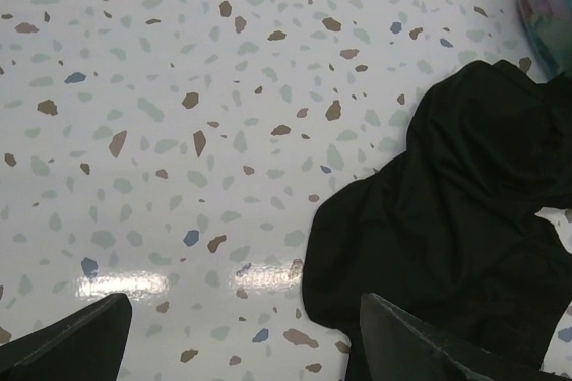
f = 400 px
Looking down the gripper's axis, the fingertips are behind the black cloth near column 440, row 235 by 15.4 cm.
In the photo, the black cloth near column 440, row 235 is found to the right of the gripper.
